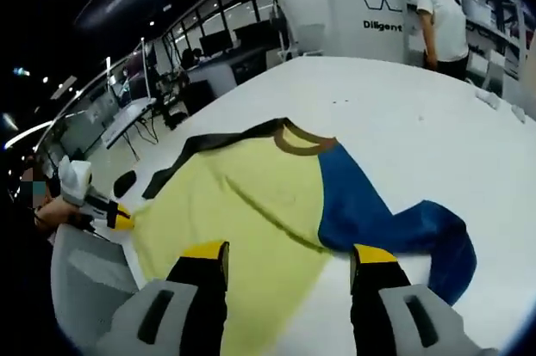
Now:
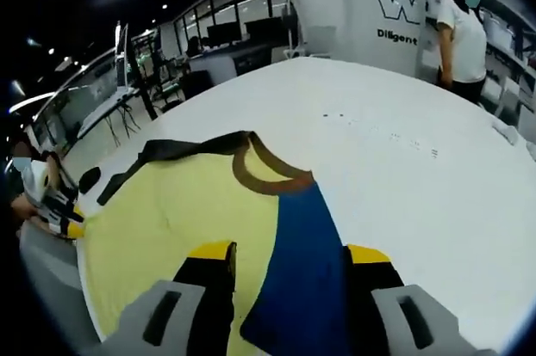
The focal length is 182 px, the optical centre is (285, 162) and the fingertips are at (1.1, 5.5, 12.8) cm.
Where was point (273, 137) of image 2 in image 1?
[300, 121]
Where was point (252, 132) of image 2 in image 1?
[285, 118]
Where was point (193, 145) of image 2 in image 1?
[235, 135]
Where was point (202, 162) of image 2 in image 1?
[248, 144]
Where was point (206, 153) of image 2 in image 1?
[249, 138]
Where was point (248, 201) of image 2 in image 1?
[295, 163]
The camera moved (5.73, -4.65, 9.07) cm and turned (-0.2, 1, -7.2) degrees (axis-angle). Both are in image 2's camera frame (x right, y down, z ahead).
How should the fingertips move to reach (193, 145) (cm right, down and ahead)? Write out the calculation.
Same point in image 1: (235, 135)
Lens distortion: too large to triangulate
Depth ≈ 29.8 cm
Right of the camera ≈ -16.6 cm
Down from the camera ≈ -3.0 cm
From the fingertips = (right, down, depth) - fingertips = (-16.6, -3.0, 29.8) - (1.1, 5.5, 12.8) = (-17.7, -8.5, 17.0) cm
Would closing now pinch that exact spot? no
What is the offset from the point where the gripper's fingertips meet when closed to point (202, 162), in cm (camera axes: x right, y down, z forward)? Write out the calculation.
Same point in image 1: (248, 144)
Lens distortion: too large to triangulate
Depth ≈ 27.8 cm
Right of the camera ≈ -13.6 cm
Down from the camera ≈ 0.0 cm
From the fingertips = (right, down, depth) - fingertips = (-13.6, 0.0, 27.8) - (1.1, 5.5, 12.8) = (-14.7, -5.5, 15.0) cm
Would closing now pinch that exact spot? no
